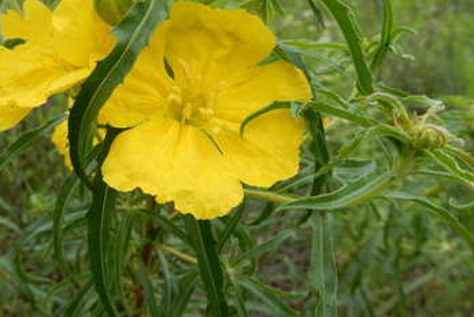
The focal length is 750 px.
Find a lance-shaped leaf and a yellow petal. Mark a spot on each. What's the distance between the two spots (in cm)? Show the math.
Lance-shaped leaf: pixel (114, 69), depth ~ 16.7 cm
Yellow petal: pixel (173, 168), depth ~ 18.8 cm
Difference in the image plane ~ 2.7 cm
Depth difference = 18.8 - 16.7 = 2.1 cm
Total distance = sqrt(difference in the image plane**2 + depth difference**2) = sqrt(2.7**2 + 2.1**2) = 3.4 cm
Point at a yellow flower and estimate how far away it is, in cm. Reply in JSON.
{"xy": [206, 111], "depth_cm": 20.2}
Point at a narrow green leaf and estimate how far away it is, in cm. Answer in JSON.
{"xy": [103, 235], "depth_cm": 19.4}
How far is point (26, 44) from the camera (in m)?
0.20
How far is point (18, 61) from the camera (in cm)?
20.1
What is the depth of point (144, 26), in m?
0.17
